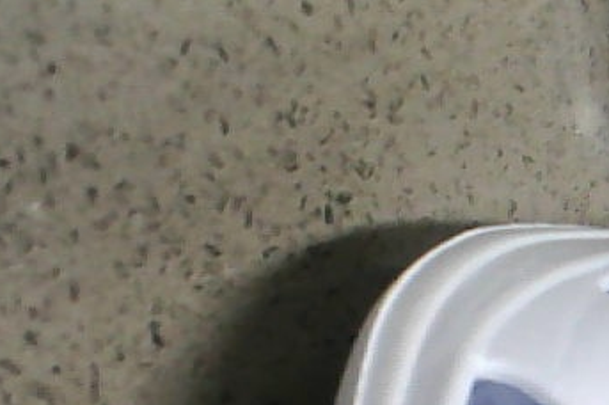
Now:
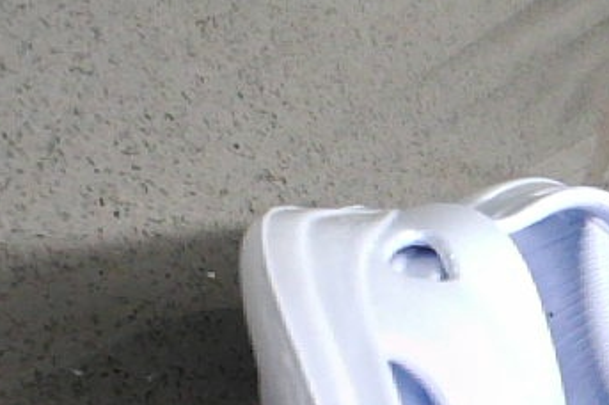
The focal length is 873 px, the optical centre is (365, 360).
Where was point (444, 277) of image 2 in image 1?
moved
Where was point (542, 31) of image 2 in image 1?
out of view
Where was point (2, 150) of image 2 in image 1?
out of view
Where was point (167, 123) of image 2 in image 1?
out of view
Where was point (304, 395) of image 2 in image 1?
moved
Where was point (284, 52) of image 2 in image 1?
out of view
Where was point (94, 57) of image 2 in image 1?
out of view
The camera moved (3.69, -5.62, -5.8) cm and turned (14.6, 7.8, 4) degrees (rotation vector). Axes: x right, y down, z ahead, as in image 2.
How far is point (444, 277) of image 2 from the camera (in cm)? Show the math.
In image 1: it moved, so can't triangulate
Depth ~ 17.2 cm
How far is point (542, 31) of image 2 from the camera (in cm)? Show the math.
In image 1: out of view, so can't triangulate
Depth ~ 66.4 cm
